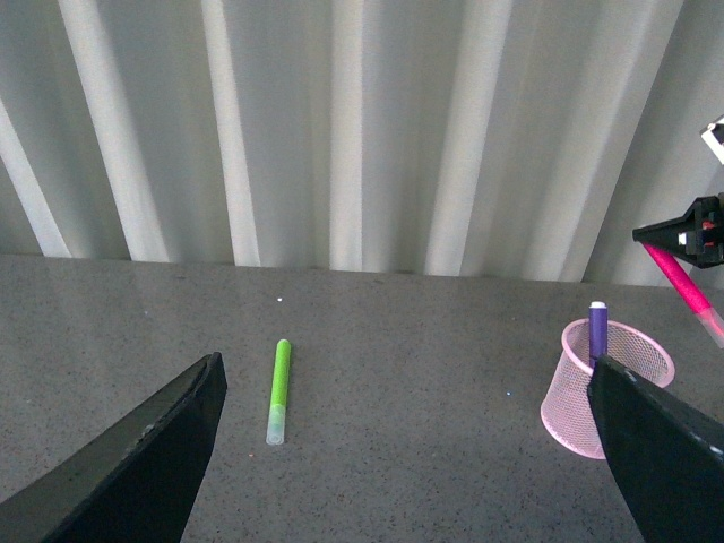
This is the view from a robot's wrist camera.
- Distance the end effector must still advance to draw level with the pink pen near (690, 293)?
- 0.213 m
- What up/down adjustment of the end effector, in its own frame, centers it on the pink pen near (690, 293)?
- 0.112 m down
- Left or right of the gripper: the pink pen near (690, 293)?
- Right
